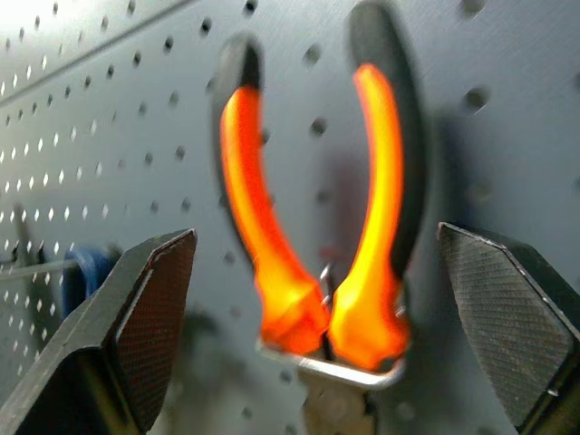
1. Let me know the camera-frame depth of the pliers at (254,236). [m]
About 0.098 meters.
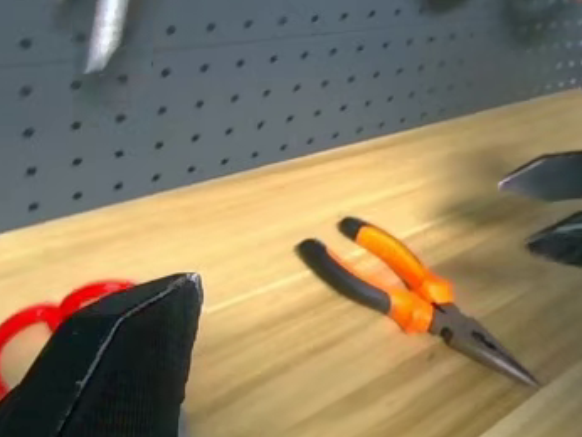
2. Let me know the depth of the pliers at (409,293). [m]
About 0.393 meters.
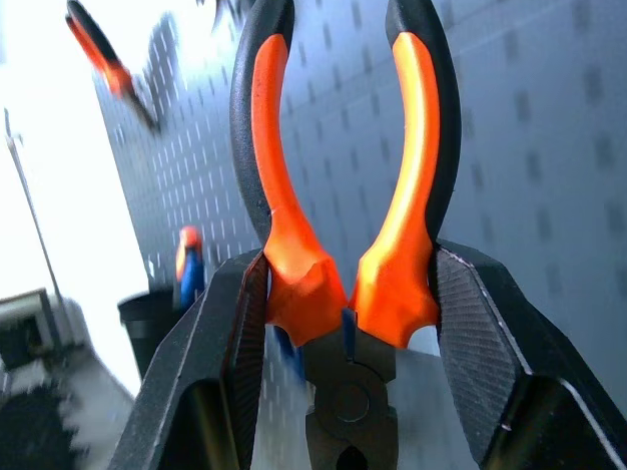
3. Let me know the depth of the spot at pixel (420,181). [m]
About 0.088 meters.
